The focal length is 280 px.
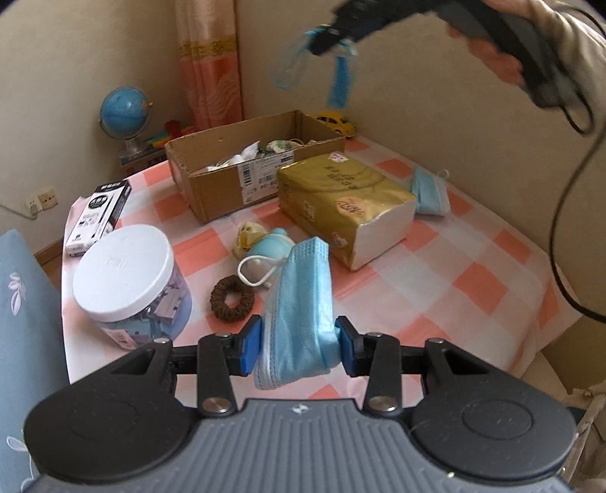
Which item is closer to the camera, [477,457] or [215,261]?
[477,457]

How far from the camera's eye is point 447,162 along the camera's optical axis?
1.337ft

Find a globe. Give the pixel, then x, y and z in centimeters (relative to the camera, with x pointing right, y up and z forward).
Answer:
(123, 112), at (-64.0, 51.9, 78.3)

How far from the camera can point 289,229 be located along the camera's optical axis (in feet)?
1.08

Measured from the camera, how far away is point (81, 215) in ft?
1.08

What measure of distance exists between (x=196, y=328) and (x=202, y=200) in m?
0.15

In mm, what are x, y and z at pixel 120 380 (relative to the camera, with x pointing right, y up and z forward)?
(-49, -34, 61)

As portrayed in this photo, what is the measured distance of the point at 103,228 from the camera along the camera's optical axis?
12.23 inches

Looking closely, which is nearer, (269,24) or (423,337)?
(423,337)

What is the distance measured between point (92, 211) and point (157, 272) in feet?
0.85

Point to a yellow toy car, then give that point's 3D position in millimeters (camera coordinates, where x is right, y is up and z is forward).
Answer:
(336, 121), at (73, 263, 509)

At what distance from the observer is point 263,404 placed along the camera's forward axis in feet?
0.20

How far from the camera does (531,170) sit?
0.29 metres

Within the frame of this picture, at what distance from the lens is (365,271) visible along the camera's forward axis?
28.4 cm

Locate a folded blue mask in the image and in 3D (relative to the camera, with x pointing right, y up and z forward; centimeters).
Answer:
[299, 299], at (0.0, -2.2, 13.8)

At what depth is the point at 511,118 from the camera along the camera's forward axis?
278mm

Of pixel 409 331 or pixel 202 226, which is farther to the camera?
pixel 202 226

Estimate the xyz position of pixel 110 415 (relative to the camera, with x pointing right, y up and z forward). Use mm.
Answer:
(-44, -37, 47)

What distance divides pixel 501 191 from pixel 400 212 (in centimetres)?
22.6

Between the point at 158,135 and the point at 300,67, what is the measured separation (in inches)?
30.43
